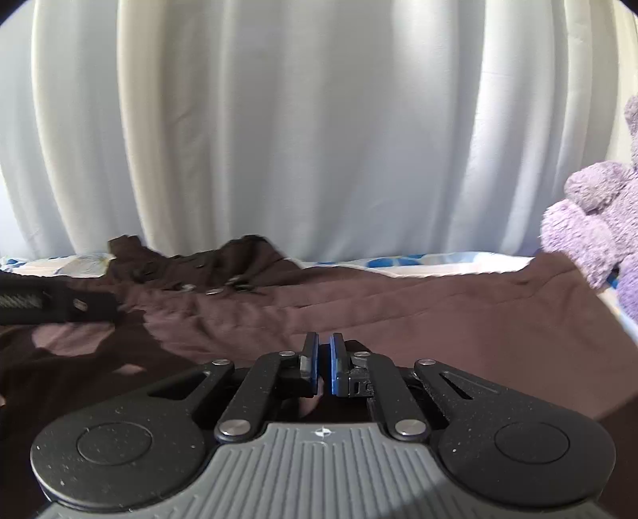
Please report the distance between the lens and the point at (x=377, y=162). Give it in centimeters. Roughly is fine. Number only.
=> 37
Please tell me the depth of the point at (x=126, y=77) as seen from the camera. Give it in centimeters. Roughly is fine. Number only.
=> 24
depth from camera for the point at (x=333, y=39)
Give it in centimeters. Roughly is fine. Number only.
=> 27
Camera distance of the point at (x=271, y=70)? Give it in centimeters. Roughly is fine. Number only.
=> 29
